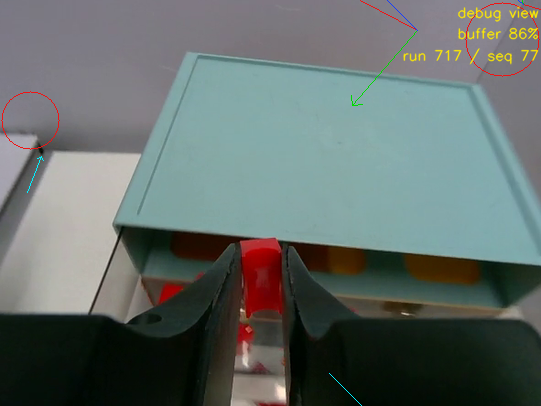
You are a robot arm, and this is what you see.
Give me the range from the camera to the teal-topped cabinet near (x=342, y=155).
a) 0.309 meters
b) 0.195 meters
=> a
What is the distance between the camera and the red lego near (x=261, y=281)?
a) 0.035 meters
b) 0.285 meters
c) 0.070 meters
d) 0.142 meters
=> d
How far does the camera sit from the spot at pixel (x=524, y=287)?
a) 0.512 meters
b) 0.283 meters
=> b
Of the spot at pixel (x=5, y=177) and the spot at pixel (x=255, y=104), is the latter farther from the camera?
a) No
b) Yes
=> a
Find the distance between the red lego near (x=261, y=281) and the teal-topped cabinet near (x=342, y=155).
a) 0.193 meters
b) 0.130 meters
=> a
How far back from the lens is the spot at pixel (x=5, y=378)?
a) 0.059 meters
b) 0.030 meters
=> b
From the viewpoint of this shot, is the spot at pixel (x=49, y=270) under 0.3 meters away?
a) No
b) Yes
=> a
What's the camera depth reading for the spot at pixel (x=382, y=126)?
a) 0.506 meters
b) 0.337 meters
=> b
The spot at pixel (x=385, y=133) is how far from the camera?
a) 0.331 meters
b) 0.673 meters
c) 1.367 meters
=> a
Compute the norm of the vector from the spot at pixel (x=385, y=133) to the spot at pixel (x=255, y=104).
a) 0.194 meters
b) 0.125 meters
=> b
